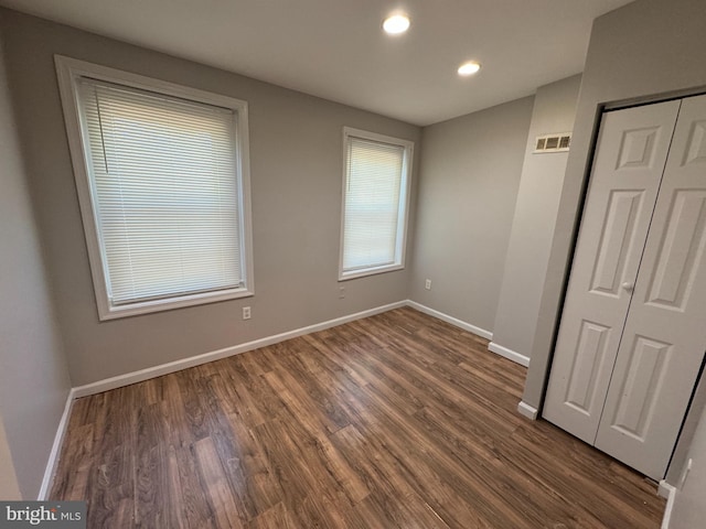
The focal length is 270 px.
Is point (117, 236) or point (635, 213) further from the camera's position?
point (117, 236)

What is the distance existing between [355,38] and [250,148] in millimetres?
1203

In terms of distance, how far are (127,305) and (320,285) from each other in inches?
67.4

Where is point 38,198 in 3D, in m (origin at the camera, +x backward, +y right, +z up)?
(-1.68, -1.96, 0.41)

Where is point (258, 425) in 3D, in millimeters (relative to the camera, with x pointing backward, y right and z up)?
(-1818, -637, -1091)

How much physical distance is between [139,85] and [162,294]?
154 centimetres

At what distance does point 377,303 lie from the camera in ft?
12.3

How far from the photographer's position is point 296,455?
161 cm

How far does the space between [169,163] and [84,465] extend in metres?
1.98

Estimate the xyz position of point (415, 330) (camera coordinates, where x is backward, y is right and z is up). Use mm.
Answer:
(-3311, 766, -807)

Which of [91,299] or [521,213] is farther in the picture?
[521,213]

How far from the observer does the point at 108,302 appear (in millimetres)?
1987

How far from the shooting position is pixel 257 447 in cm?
165

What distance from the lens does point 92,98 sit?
1.78 m

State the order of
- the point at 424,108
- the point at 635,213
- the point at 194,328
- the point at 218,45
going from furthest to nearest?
the point at 424,108, the point at 194,328, the point at 218,45, the point at 635,213

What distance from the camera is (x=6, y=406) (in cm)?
102

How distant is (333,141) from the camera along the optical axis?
9.33 feet

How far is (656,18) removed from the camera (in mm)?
1314

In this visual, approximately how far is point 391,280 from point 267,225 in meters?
1.92

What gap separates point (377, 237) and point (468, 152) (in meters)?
1.45

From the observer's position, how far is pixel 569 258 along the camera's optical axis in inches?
68.4

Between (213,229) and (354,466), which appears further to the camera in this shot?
(213,229)

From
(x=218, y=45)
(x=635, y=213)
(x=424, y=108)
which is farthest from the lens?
(x=424, y=108)
